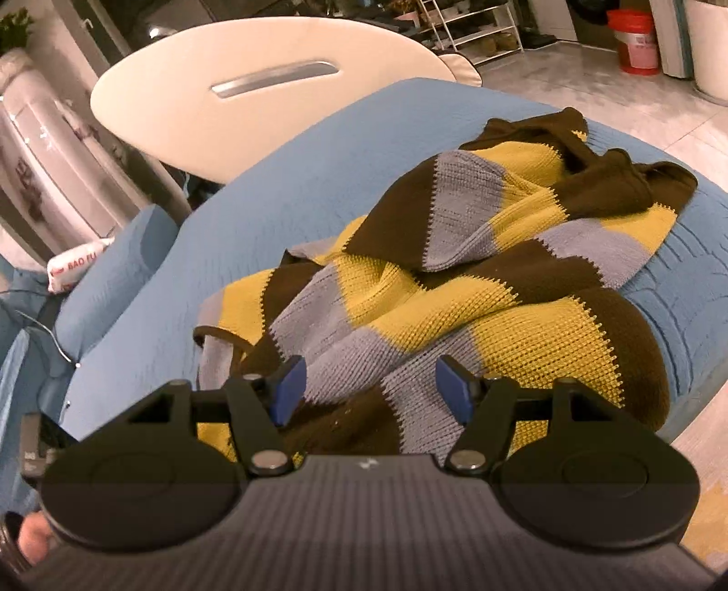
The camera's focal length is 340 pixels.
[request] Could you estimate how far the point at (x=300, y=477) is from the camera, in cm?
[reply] Approx. 5.3 centimeters
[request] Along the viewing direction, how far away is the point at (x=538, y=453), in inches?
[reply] Approx. 2.1 inches
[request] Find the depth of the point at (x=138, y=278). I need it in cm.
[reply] Approx. 71.1 centimeters
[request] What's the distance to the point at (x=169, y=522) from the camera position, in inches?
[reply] Approx. 1.4 inches
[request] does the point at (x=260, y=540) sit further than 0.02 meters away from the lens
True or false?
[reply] True
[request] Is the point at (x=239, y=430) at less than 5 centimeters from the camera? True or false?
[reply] False
